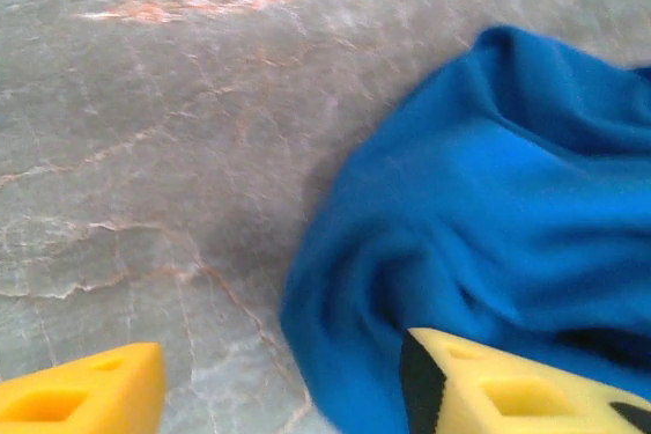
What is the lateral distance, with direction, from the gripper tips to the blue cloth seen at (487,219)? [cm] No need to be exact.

right by 6

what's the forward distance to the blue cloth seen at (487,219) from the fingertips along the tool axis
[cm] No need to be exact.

5

